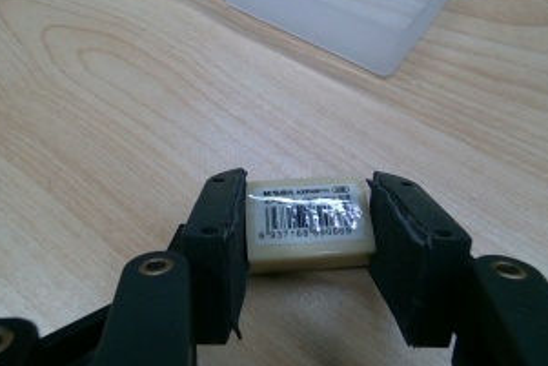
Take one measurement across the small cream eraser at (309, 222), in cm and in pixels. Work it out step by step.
Physical size ≈ 2.1 cm
Opposite edges: (306, 178), (312, 267)
Apparent size = √((312 − 306)² + (267 − 178)²) = 89 px
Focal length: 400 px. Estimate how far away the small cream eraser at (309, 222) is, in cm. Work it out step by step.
Depth = focal length × physical size / apparent size = 400 × 2.1 / 89 = 9.4 cm
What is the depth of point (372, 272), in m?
0.09
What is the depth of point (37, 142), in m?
0.13
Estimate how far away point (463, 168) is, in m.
0.12
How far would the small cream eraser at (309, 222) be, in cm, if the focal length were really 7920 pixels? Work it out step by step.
Depth = focal length × physical size / apparent size = 7920 × 2.1 / 89 = 186.9 cm
